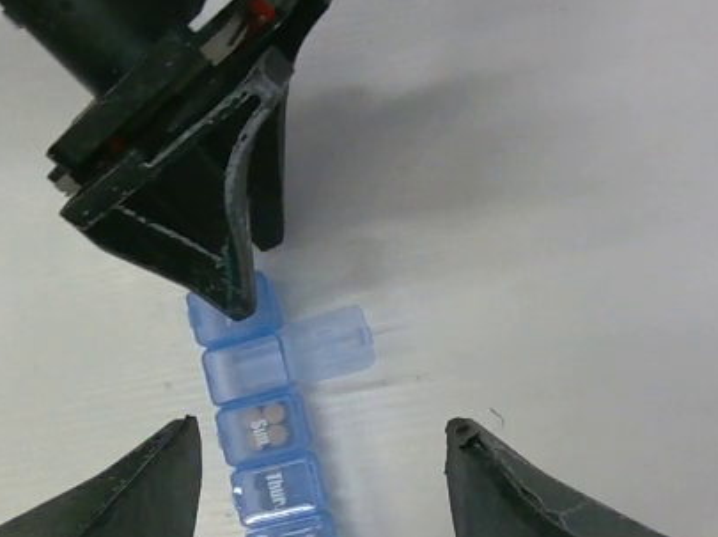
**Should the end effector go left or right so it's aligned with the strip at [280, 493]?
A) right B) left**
B

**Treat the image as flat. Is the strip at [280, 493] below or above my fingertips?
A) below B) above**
A

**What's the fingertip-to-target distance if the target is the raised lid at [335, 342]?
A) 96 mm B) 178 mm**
B

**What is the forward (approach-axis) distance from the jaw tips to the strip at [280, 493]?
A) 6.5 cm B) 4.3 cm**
A

